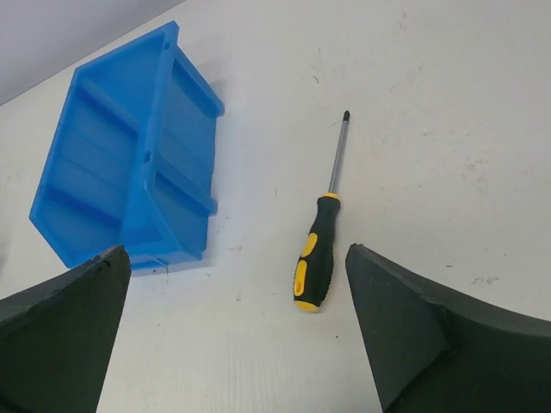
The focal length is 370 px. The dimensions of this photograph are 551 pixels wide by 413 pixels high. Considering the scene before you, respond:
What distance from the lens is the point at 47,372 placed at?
3.21 inches

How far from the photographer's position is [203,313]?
1.155 ft

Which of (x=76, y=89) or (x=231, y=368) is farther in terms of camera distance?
(x=76, y=89)

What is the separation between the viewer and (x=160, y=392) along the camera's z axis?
33.4cm

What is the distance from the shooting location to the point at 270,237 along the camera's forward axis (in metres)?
0.36

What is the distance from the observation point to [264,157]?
1.323ft

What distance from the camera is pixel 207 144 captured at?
420 millimetres

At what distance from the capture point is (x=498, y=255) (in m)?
0.28

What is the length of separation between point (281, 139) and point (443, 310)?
334 mm

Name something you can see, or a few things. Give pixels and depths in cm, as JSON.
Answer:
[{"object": "screwdriver", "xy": [318, 251], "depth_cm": 30.9}, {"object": "bin", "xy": [126, 155], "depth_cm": 48.1}]

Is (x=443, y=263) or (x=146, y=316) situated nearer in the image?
(x=443, y=263)

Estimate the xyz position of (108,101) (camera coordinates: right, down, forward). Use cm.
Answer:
(-21.2, -13.3, 45.6)

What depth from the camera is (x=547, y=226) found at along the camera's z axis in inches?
10.78

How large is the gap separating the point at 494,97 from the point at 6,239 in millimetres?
664

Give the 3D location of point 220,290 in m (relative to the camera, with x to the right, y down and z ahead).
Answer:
(-0.053, 0.081, 0.355)

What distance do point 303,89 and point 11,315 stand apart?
1.283 ft

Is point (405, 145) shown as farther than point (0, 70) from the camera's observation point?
No

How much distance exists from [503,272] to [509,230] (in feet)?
0.10
